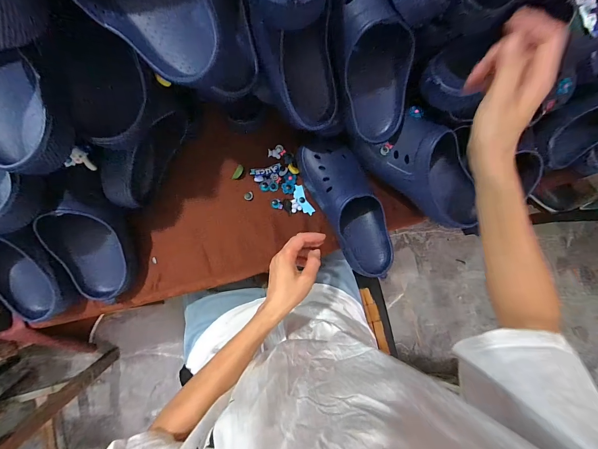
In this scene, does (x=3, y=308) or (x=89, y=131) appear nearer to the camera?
(x=89, y=131)

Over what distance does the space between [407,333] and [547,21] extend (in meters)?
1.156

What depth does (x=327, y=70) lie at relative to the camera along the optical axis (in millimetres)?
419

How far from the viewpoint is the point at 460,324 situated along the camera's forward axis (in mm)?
1244

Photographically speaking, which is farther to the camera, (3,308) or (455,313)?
(455,313)

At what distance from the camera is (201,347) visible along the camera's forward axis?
58.9cm

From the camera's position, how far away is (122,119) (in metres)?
0.397

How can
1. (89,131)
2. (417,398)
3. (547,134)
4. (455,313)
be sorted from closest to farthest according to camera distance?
(417,398), (89,131), (547,134), (455,313)

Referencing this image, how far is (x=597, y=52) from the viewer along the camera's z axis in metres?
0.497

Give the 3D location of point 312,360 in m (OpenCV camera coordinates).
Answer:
(0.019, 0.185, 0.385)

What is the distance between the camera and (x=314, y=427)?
244 millimetres

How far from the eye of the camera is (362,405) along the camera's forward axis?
0.875 feet

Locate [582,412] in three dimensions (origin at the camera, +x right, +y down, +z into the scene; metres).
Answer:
(0.240, 0.159, 0.238)

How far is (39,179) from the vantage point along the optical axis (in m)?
0.381

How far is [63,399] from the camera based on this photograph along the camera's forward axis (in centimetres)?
81.5

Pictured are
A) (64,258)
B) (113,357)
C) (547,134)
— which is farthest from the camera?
(113,357)

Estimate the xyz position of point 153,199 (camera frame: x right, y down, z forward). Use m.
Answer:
(-0.253, -0.044, 0.490)

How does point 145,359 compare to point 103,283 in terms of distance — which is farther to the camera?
point 145,359

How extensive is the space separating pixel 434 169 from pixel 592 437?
1.319 feet

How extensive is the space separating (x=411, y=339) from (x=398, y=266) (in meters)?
0.309

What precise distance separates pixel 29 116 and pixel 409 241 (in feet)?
4.125

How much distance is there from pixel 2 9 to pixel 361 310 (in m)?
0.682

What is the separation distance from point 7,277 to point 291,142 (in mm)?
509
